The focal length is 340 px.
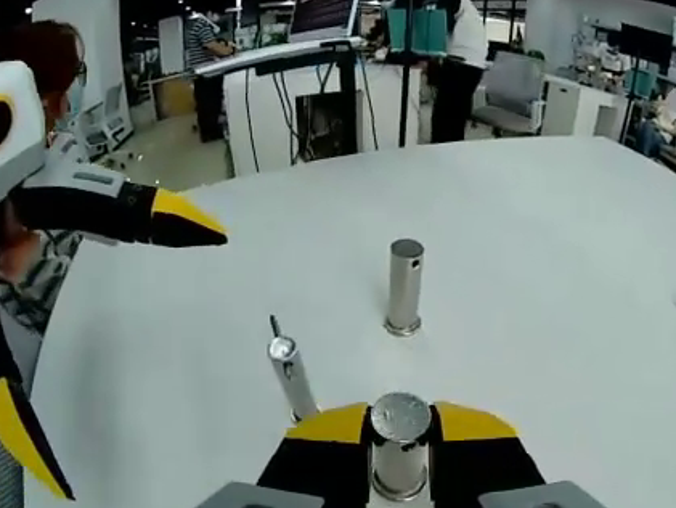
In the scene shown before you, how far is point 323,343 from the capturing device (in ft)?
0.722

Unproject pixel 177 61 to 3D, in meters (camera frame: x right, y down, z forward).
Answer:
(-2.584, -2.920, 4.232)

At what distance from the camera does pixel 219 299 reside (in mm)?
259

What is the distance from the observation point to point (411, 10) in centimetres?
130.9

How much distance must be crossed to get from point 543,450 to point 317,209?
12.17 inches

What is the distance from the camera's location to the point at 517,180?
42.2 centimetres

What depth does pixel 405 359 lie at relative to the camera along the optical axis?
0.672ft

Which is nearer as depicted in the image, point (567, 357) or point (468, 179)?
point (567, 357)

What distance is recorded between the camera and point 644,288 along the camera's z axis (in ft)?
0.744

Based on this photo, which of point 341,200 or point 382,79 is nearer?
point 341,200

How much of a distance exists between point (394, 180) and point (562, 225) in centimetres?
21.6

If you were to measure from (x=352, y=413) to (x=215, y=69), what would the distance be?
0.465 meters

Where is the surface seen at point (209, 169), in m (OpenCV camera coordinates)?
(-1.016, -0.650, 2.473)

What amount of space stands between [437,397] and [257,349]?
119mm

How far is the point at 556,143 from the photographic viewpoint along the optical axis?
0.591 meters

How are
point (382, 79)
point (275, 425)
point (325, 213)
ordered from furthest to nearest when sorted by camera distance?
point (382, 79), point (325, 213), point (275, 425)

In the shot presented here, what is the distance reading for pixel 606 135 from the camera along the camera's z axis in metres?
2.594

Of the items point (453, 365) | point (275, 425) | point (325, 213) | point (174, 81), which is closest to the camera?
point (275, 425)

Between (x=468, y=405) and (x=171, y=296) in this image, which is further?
(x=171, y=296)

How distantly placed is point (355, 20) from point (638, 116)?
4.022m

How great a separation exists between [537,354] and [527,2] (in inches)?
247.73

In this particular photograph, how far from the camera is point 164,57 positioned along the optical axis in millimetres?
4102

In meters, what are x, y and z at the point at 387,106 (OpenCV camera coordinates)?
(0.276, -0.870, 1.864)
